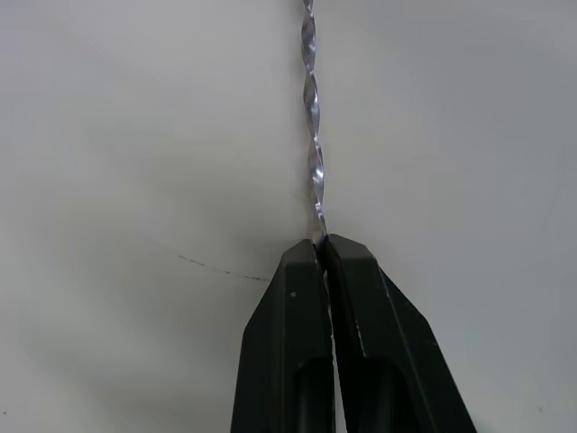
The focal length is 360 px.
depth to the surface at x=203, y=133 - 11.0cm
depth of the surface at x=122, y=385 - 9.6cm
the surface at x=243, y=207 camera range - 10.5cm
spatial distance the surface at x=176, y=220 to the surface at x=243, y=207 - 2.1cm
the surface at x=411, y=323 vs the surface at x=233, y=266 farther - The surface at x=233, y=266
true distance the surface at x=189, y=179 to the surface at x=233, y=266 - 3.0cm
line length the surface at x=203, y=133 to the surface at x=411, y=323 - 8.0cm
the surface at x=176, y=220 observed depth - 10.8cm
